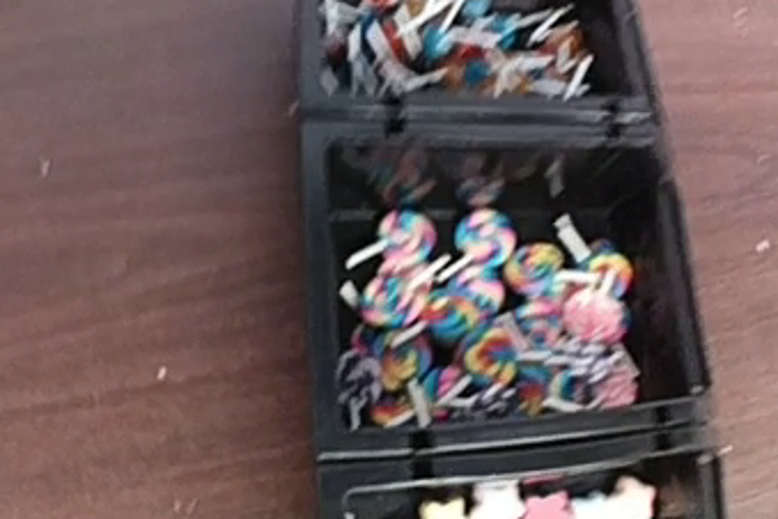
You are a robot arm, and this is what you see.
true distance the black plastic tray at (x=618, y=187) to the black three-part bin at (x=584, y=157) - 4.1 centimetres
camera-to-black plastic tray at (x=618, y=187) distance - 34.5 centimetres
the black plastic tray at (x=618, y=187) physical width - 11.7 centimetres
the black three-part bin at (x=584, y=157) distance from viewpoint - 31.4 centimetres
